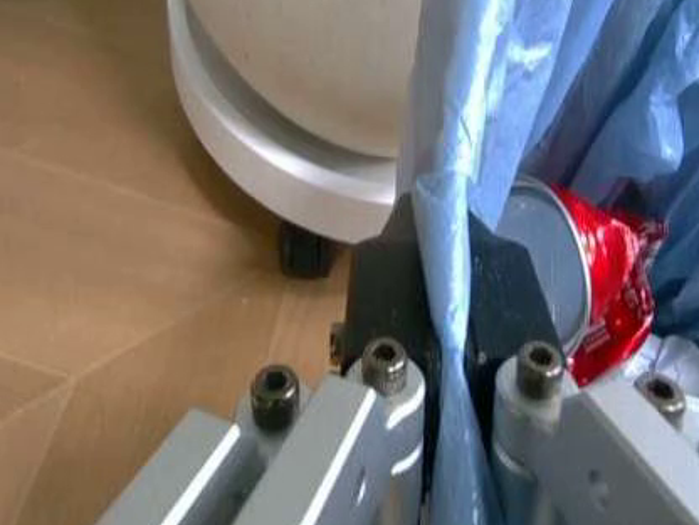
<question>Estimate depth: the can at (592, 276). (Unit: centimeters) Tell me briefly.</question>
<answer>17.9cm, roughly.</answer>
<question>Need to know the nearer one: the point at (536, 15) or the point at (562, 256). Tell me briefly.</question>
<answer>The point at (536, 15), it seems.</answer>
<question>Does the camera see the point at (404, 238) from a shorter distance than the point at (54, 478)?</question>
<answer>Yes.</answer>
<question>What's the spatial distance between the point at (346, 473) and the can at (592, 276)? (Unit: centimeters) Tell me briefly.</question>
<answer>Close to 13.3cm.</answer>
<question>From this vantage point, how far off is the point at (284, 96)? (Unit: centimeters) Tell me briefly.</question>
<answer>38.1cm from the camera.</answer>
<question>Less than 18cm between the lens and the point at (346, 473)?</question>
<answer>Yes.</answer>
